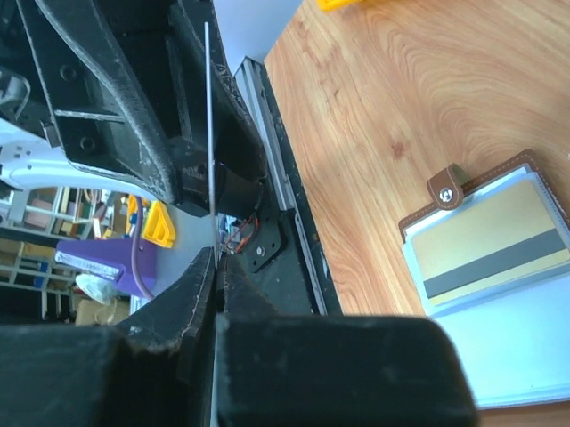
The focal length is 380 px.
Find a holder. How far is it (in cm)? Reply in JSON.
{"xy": [538, 342], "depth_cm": 19.3}
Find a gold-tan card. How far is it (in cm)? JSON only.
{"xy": [498, 245], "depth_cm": 23.2}
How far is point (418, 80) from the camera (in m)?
0.333
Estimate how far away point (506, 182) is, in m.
0.240
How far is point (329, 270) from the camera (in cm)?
36.8
